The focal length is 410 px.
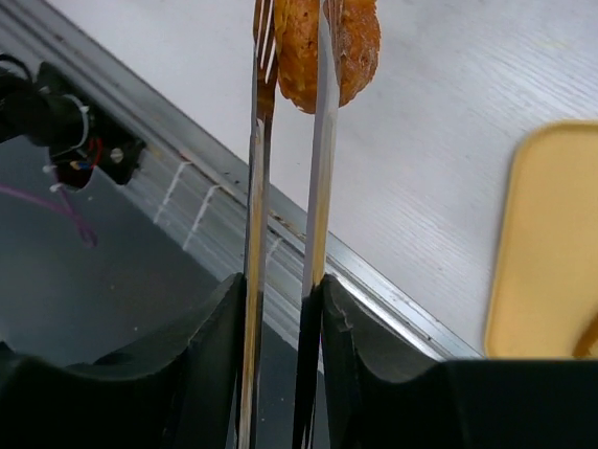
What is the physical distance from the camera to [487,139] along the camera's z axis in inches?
13.43

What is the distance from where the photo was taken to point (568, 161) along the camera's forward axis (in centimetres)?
31.6

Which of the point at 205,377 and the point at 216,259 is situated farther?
the point at 216,259

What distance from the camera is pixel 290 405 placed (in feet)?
1.570

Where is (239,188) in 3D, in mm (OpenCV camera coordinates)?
(-66, -39, 457)

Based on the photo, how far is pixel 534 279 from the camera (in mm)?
339

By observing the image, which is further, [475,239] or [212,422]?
[475,239]

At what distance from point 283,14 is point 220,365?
0.117 meters

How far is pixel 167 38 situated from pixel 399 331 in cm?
40.5

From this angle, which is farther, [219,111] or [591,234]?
[219,111]

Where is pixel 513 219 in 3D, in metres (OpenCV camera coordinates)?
(0.179, -0.004, 0.339)

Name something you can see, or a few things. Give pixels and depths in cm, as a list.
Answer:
- roll (299, 42): 14.2 cm

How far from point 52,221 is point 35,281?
0.122 metres

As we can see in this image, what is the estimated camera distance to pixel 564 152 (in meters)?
0.316

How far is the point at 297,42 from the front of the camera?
143 millimetres

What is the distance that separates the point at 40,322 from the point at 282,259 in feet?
1.590

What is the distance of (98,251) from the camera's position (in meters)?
0.576

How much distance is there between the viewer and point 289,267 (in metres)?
0.449
